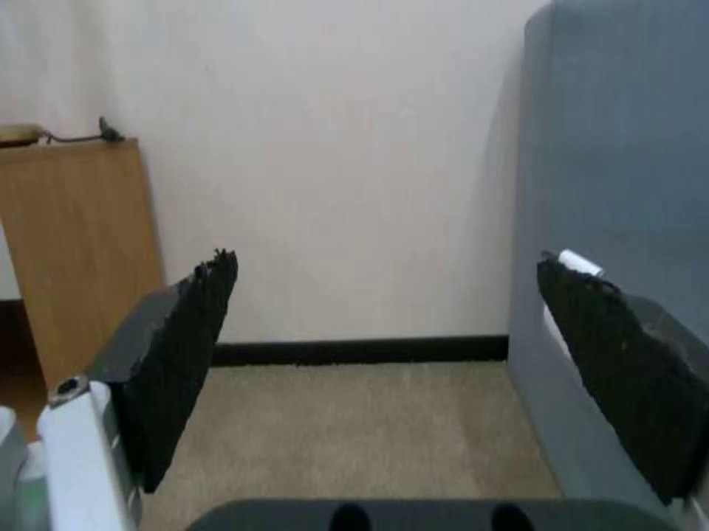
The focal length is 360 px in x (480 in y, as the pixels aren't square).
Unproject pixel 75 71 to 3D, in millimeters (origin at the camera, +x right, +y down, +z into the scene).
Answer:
(-627, -327, 797)

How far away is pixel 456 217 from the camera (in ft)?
2.681

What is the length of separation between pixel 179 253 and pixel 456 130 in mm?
687

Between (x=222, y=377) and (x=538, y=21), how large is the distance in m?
0.895

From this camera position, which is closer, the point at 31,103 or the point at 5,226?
the point at 5,226

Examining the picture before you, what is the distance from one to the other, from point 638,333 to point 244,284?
0.872 m

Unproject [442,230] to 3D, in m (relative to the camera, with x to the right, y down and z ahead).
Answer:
(0.197, -0.062, 0.827)

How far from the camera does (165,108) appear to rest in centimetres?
80.4

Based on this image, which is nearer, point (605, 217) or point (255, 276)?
point (605, 217)

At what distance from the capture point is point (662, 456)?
0.080m

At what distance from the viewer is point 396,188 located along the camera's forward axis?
2.660 ft

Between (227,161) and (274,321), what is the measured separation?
31.0 cm

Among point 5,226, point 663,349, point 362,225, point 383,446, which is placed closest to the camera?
point 663,349

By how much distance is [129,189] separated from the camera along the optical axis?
774 millimetres

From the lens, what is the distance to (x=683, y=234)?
588 millimetres

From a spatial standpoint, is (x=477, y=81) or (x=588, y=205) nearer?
(x=588, y=205)

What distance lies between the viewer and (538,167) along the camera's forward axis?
65.6cm

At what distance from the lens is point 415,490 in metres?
0.607

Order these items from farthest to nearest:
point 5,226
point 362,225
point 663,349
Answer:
point 362,225 > point 5,226 > point 663,349

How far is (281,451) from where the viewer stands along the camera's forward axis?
0.693m

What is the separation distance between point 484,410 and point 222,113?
2.448ft

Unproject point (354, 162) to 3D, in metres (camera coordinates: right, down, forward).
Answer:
(-0.003, -0.175, 0.804)

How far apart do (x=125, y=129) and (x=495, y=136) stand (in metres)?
0.830
